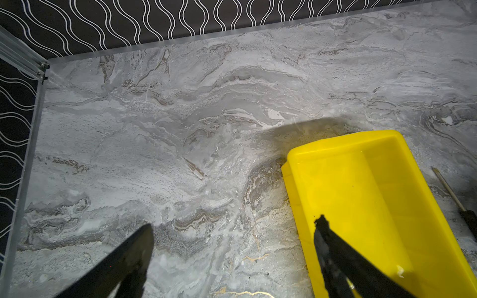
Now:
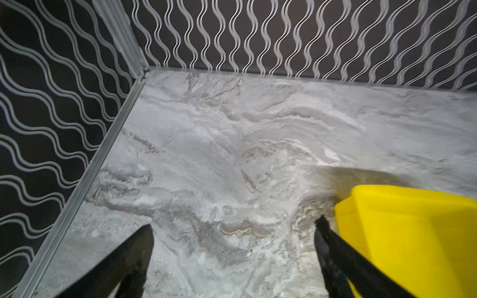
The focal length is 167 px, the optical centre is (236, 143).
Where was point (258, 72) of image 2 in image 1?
[188, 34]
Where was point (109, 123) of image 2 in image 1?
[20, 149]
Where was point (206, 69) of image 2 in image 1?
[123, 46]
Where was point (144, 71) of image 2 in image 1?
[42, 68]
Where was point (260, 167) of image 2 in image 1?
[205, 150]
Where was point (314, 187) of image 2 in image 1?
[261, 154]
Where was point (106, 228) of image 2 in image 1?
[53, 269]
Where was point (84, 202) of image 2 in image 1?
[18, 252]
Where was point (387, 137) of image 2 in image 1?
[327, 79]
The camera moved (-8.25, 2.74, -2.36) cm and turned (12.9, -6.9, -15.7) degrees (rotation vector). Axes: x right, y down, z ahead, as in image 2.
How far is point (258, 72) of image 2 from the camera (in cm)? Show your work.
Match in image 1: (188, 34)
Lens distortion: small, but non-square pixels can throw off triangulation
Depth by eye ≈ 51.3 cm
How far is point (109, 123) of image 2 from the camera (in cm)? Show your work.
Match in image 1: (20, 149)
Lens distortion: small
Corrected for the turn = (20, 149) rotated by (-12.9, 6.9, 15.7) degrees = (68, 134)
Parallax in x = 68 - 109 = -41 px
Pixels from centre = 68 - 236 = -168 px
Depth = (focal length × move right - pixels from centre × move ahead) / parallax = (167 × (-8.25) - (-168) × (-2.36)) / (-41) = (-1377.75 - 396.48) / (-41) = -1774.23 / (-41) = 43.3 cm
